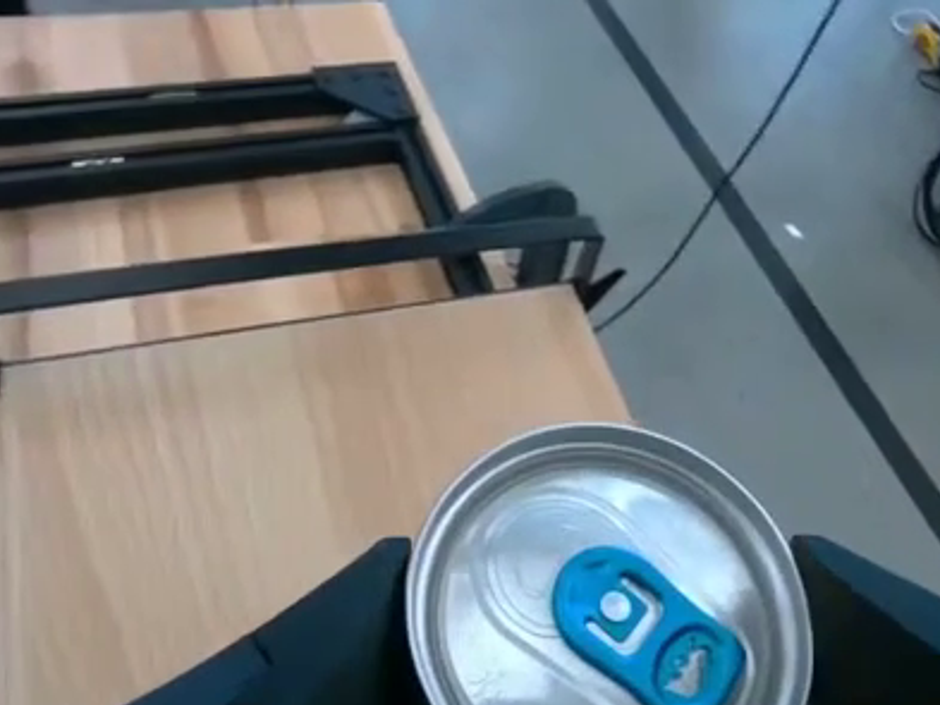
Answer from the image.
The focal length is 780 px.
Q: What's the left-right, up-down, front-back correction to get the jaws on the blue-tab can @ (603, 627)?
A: Approximately 0.002m left, 0.002m down and 0.011m back.
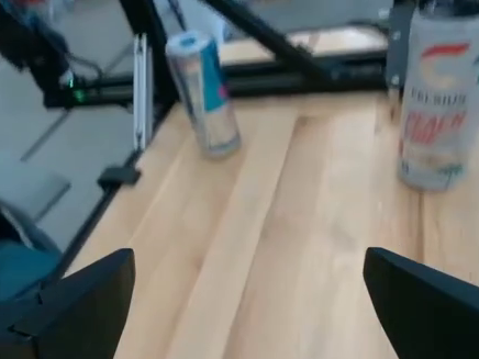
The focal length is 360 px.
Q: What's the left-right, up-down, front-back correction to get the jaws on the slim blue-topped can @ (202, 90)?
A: Approximately 0.028m left, 0.032m up and 0.289m forward.
